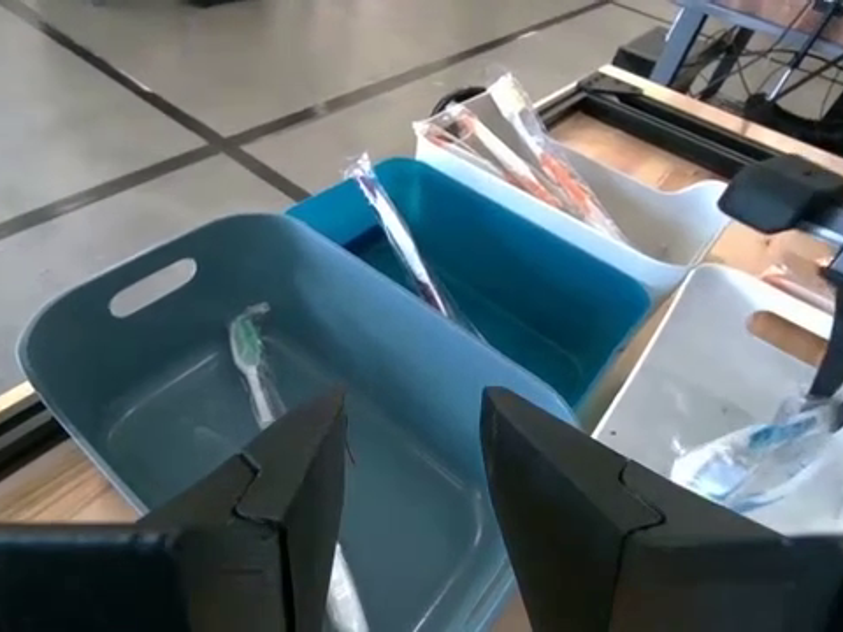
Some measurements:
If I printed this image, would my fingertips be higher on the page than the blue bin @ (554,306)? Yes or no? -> No.
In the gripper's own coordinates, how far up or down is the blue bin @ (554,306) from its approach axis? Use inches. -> Down: 2.3 inches.
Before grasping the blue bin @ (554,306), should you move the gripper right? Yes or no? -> Yes
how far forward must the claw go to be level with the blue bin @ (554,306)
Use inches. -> Roughly 9.6 inches.
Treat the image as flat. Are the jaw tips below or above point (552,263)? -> Below.
